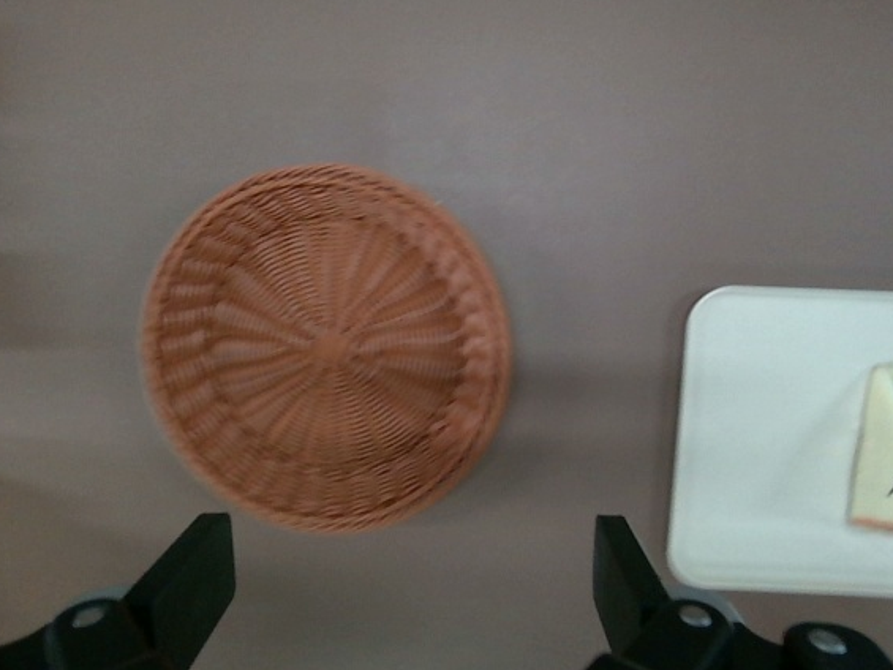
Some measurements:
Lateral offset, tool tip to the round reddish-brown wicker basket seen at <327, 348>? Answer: 0.101 meters left
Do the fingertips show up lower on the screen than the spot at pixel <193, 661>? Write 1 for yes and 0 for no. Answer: 0
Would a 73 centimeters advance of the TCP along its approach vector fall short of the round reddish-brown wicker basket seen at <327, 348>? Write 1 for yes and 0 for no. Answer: 0
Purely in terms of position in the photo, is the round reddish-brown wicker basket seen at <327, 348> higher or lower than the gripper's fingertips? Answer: higher
